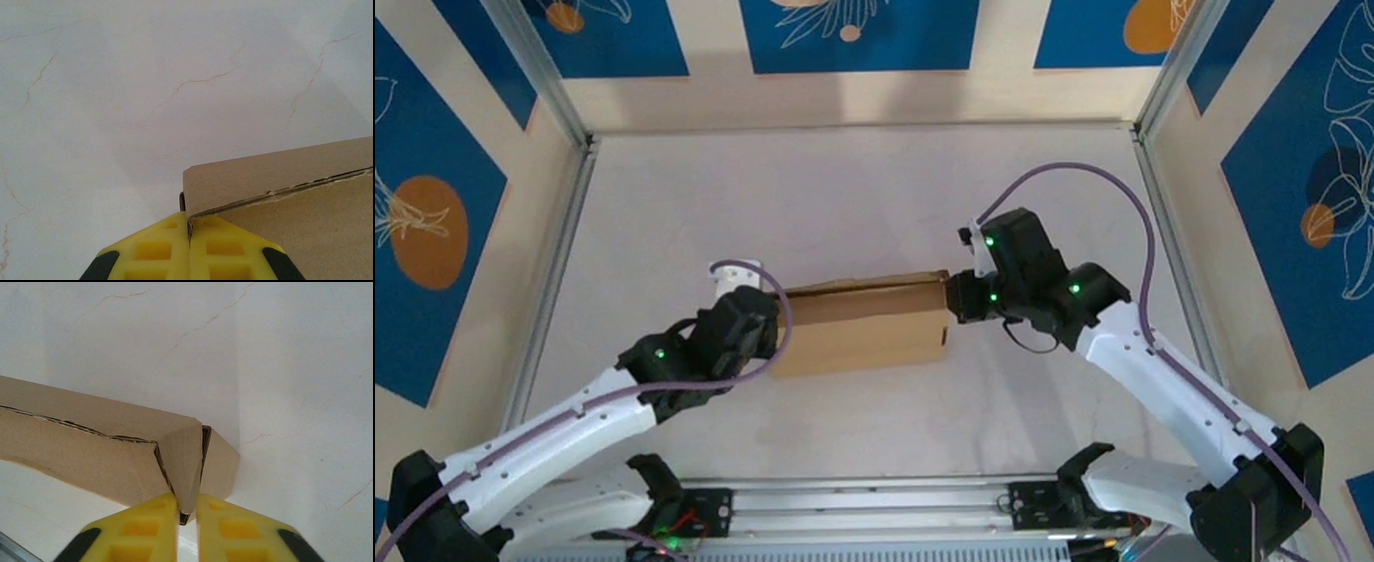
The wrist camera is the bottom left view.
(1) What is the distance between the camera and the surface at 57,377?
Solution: 37.2 centimetres
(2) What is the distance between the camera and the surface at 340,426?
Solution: 23.7 centimetres
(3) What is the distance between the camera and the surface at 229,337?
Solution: 29.1 centimetres
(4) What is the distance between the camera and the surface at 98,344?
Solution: 35.5 centimetres
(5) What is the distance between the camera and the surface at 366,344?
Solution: 24.1 centimetres
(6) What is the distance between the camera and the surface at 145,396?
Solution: 31.5 centimetres
